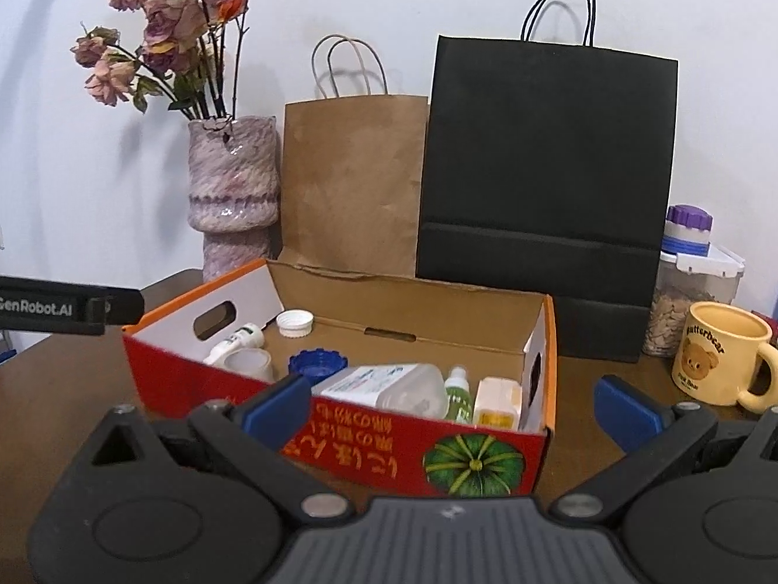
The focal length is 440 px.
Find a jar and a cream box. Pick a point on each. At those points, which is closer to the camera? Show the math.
Jar: at (690, 297), depth: about 43.2 cm
Cream box: at (499, 403), depth: about 30.1 cm
Comparison: 30.1 < 43.2
Answer: cream box
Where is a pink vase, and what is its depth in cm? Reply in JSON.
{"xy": [231, 186], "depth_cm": 48.9}
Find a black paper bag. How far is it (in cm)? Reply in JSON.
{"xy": [545, 181], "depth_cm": 42.6}
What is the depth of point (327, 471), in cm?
26.6
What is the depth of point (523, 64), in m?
0.40
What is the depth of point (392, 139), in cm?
49.4
